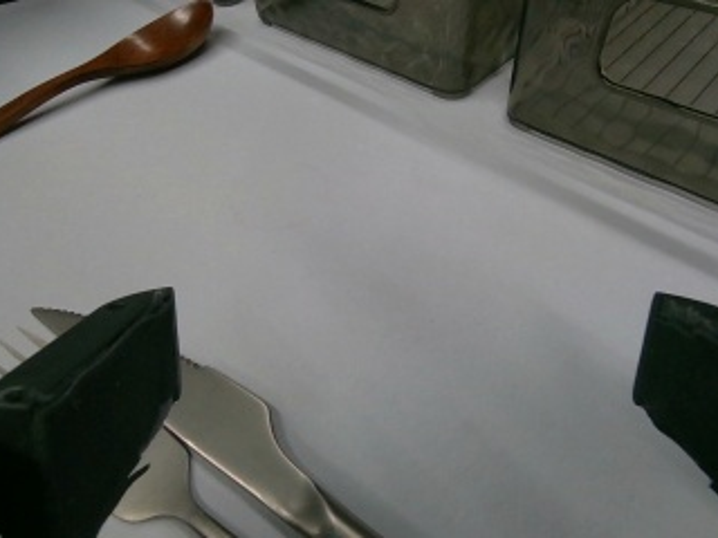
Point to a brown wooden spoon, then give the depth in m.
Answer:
(50, 90), 0.240 m

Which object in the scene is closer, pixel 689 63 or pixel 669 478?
pixel 669 478

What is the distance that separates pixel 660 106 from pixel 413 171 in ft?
0.29

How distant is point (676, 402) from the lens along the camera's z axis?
79 millimetres

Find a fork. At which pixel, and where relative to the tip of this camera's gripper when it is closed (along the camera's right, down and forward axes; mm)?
(155,489), offset (-60, 50, 12)

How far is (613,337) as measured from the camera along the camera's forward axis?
0.14 meters

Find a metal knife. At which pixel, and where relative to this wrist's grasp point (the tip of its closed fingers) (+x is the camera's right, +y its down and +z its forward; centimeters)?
[227, 422], offset (-4.4, 3.6, 2.1)

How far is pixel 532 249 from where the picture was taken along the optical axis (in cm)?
16.6

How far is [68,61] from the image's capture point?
277 mm

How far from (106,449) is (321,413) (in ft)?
0.25

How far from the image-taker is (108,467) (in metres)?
0.07

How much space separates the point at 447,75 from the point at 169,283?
0.486 ft

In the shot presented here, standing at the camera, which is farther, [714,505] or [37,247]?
[37,247]

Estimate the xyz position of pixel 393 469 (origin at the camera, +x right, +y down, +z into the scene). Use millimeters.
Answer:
(9, 51, 125)

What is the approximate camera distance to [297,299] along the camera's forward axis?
161 mm

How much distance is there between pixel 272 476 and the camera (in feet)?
0.41

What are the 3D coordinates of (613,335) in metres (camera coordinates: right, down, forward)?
(0.075, 0.020, 0.144)

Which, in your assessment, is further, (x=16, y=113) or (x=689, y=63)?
(x=16, y=113)

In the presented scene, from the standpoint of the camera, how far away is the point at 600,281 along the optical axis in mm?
156

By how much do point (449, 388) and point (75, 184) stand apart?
6.98 inches
